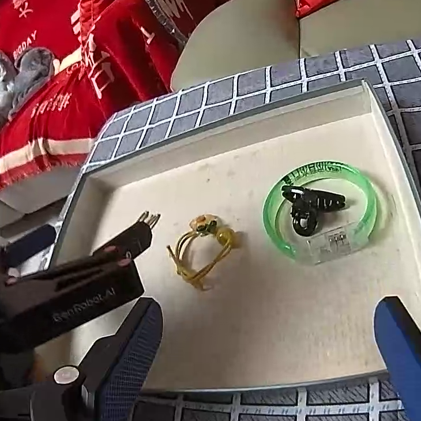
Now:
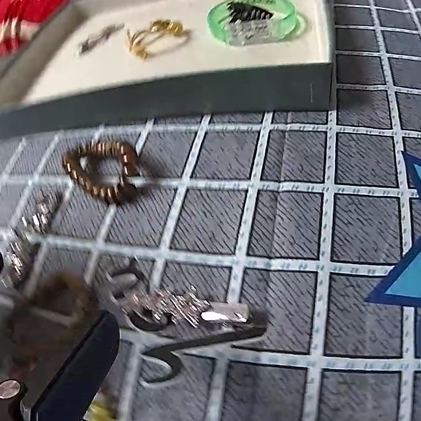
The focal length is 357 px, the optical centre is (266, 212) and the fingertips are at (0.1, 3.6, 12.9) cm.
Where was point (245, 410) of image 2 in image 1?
out of view
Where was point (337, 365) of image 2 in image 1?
out of view
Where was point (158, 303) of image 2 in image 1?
out of view
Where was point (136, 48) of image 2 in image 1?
[186, 273]
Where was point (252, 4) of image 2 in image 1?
[314, 188]
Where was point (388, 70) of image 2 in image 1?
out of view
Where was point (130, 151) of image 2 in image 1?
out of view
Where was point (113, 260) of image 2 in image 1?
out of view
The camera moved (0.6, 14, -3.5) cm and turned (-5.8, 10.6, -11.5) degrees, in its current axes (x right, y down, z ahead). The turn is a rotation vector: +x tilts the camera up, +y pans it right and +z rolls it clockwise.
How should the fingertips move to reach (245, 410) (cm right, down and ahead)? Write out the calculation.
Match in image 1: out of view, so can't triangulate
Depth by eye ≈ 12.7 cm
Right of the camera ≈ -0.9 cm
Down from the camera ≈ 8.0 cm
Offset = (right, down, depth) − fingertips = (-0.9, 8.0, 12.7) − (0.1, 3.6, 12.9) = (-1.0, 4.4, -0.2) cm
Between the fingers? no
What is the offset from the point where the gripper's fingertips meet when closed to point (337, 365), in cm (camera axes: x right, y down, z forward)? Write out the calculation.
Match in image 1: out of view, so can't triangulate
Depth by eye ≈ 13.4 cm
Right of the camera ≈ 2.9 cm
Down from the camera ≈ 6.2 cm
Offset = (right, down, depth) − fingertips = (2.9, 6.2, 13.4) − (0.1, 3.6, 12.9) = (2.8, 2.6, 0.5) cm
Between the fingers? no
